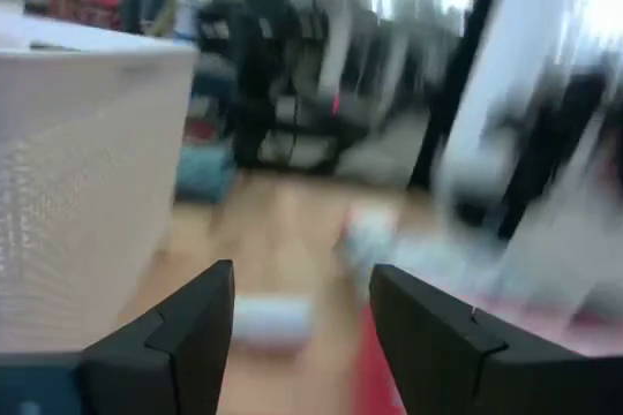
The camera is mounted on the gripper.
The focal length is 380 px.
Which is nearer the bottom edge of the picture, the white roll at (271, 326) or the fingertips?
the white roll at (271, 326)
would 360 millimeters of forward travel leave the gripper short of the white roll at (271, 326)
no
